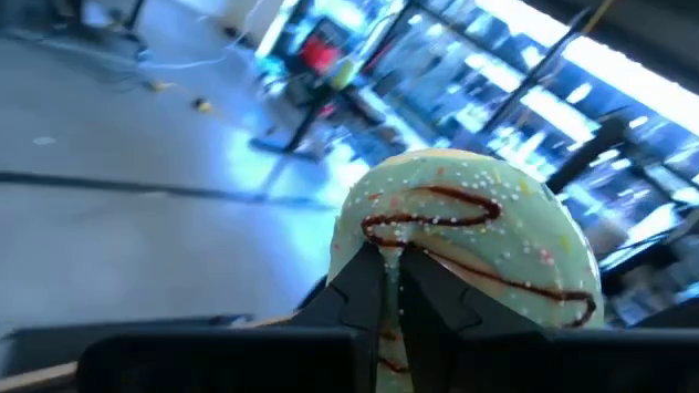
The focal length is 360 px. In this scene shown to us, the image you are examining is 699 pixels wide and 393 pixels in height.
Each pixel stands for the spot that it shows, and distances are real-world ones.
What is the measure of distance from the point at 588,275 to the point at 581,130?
3.584 meters

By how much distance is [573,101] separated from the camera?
3.094 m

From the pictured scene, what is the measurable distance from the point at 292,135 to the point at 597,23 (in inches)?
110.91

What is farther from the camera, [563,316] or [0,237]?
[0,237]

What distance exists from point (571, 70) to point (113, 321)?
3672 millimetres

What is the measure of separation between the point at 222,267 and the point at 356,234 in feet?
5.911

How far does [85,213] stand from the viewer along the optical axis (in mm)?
1510

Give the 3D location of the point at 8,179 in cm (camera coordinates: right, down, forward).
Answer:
(-134.4, -6.5, 141.1)

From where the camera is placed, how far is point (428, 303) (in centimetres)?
7.0

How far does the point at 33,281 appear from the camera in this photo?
1.170 metres

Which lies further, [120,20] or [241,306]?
[120,20]

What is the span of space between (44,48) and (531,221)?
309.5cm

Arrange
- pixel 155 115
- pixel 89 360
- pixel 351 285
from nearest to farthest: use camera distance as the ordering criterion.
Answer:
1. pixel 89 360
2. pixel 351 285
3. pixel 155 115

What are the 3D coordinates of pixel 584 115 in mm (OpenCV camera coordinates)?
(2028, -697, 3045)

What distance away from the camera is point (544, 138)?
3193 mm

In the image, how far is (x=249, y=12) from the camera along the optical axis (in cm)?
489.3

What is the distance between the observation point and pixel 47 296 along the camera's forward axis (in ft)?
3.810

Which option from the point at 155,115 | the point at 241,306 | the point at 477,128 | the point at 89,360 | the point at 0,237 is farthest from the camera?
the point at 477,128

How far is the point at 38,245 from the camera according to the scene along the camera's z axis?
4.182ft

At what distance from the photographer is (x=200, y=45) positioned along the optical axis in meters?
4.187

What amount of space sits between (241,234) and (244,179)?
1.977 ft

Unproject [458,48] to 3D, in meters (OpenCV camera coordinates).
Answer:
(1.108, -1.508, 3.626)

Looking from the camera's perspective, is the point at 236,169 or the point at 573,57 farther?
the point at 573,57
